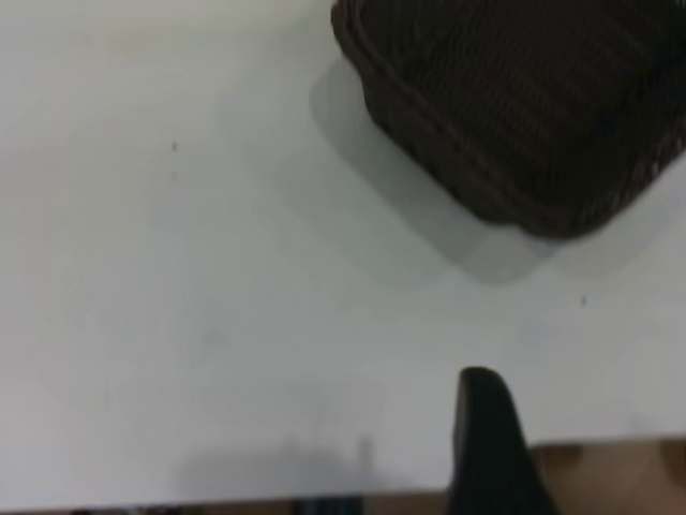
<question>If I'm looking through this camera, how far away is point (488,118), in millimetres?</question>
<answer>Its depth is about 467 mm.</answer>
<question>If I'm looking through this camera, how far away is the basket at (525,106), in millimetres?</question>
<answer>Its depth is about 469 mm.</answer>
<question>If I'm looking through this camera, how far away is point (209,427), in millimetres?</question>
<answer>Its depth is about 407 mm.</answer>
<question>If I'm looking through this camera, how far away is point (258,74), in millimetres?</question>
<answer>Its depth is about 474 mm.</answer>
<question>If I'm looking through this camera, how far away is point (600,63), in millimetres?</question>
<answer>Its depth is about 479 mm.</answer>
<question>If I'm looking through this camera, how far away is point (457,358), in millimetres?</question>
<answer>Its depth is about 429 mm.</answer>
